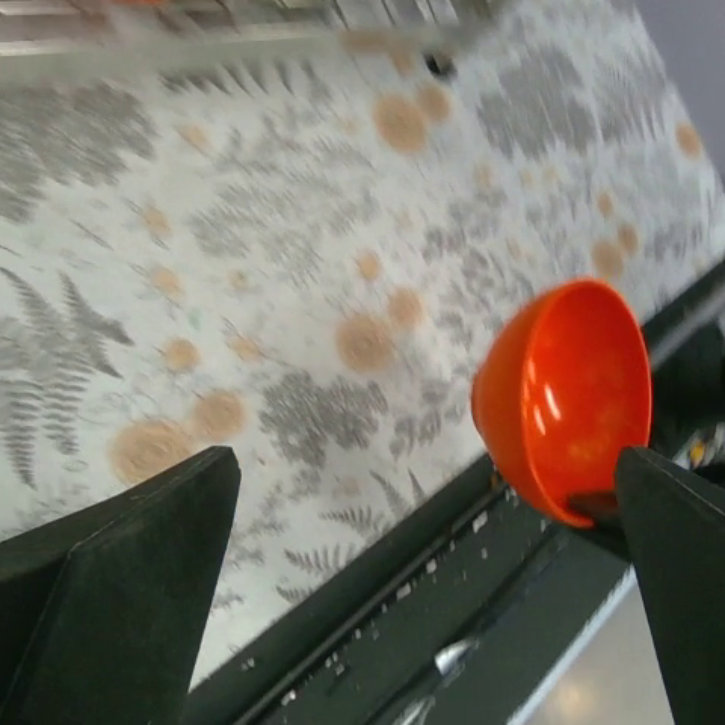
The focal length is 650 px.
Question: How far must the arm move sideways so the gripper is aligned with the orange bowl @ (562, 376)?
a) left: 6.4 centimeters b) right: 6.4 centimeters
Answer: b)

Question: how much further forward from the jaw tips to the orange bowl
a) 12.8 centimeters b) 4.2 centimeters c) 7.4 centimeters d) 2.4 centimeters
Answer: a)

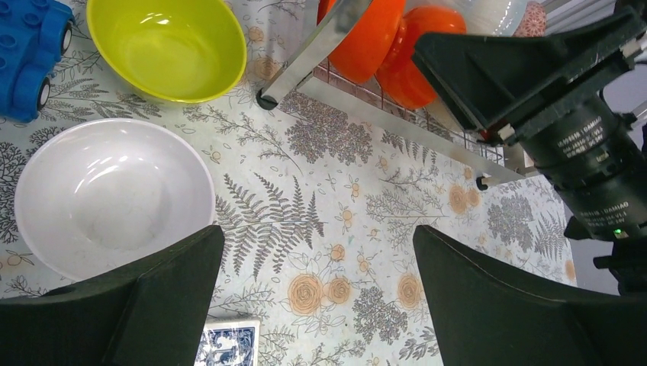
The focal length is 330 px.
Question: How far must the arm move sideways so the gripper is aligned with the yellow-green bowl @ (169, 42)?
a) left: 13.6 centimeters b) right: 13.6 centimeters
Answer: a)

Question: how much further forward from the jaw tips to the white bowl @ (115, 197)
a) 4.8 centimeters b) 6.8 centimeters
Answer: b)

